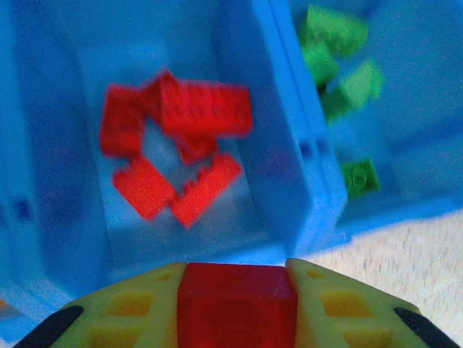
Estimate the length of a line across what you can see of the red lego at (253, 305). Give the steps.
True size: about 2.7 cm
Endpoints: (177, 305), (296, 305)
Apparent size = 296 - 177 = 119 px
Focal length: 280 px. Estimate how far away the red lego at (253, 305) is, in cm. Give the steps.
Distance from the camera = focal length * true size / apparent size = 280 * 2.7 / 119 = 6.4 cm
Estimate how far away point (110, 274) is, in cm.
20.7
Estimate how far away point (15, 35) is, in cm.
14.7
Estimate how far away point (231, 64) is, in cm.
23.1
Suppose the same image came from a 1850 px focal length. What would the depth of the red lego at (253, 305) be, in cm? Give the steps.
Distance from the camera = focal length * true size / apparent size = 1850 * 2.7 / 119 = 42.0 cm
